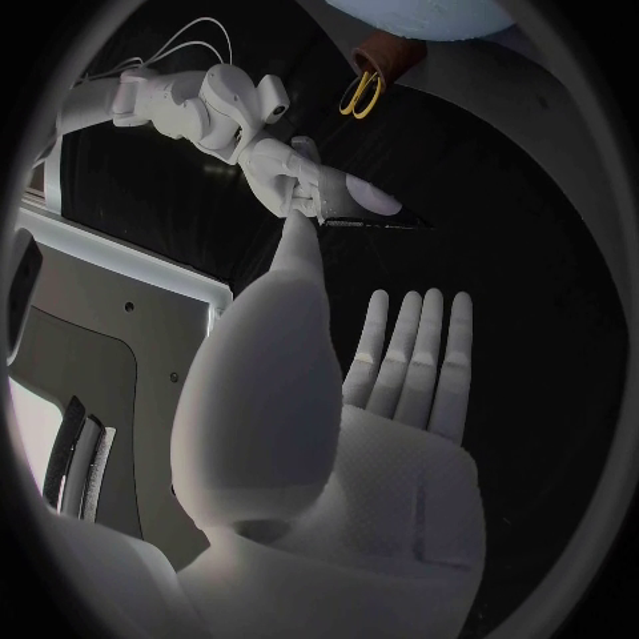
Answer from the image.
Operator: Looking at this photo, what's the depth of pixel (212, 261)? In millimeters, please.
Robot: 1372
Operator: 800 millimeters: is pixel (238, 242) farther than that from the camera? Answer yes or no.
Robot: Yes
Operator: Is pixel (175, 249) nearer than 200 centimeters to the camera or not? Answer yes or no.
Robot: Yes
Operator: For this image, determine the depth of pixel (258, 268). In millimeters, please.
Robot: 1235
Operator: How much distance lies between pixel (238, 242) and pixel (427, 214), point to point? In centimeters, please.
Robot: 134.5
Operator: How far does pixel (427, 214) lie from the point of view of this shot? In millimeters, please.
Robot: 501
